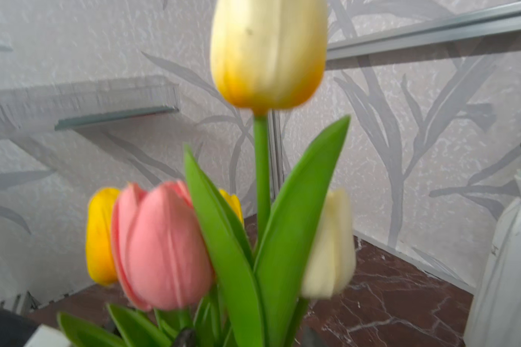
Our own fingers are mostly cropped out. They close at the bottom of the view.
fingertips to the pink tulip at (158, 246) under 0.019 meters? Write 1 for yes and 0 for no.
0
